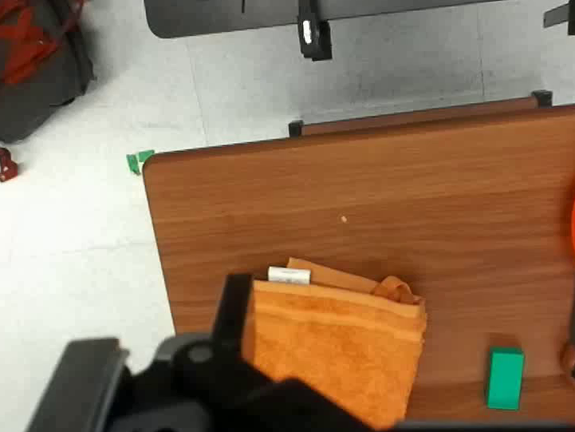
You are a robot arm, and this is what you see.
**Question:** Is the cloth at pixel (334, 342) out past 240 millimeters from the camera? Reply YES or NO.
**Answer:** YES

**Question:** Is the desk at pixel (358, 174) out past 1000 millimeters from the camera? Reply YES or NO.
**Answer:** NO

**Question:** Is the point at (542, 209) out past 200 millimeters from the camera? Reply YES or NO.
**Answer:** YES

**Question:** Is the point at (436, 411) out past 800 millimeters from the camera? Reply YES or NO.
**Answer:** NO

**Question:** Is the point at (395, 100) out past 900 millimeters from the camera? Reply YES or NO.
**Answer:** YES

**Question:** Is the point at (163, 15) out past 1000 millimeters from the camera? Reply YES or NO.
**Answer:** NO

